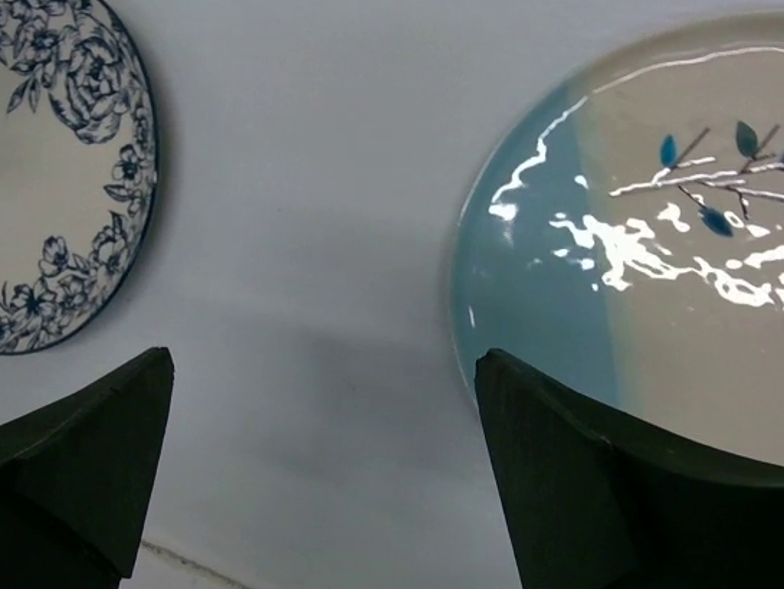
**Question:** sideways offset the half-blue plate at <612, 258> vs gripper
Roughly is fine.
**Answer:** 0.12 m right

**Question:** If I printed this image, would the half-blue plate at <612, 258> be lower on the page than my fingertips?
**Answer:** no

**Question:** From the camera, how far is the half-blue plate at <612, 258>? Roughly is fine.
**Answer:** approximately 0.23 m

